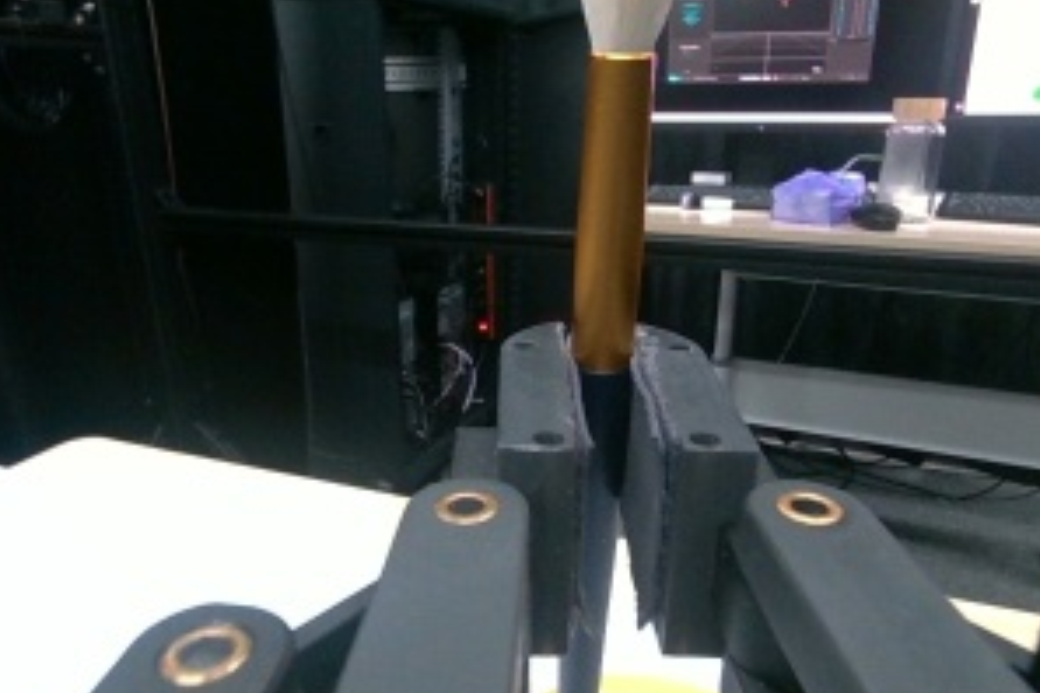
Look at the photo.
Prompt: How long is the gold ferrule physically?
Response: approximately 4.0 centimetres

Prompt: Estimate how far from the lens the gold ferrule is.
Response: approximately 8.9 centimetres

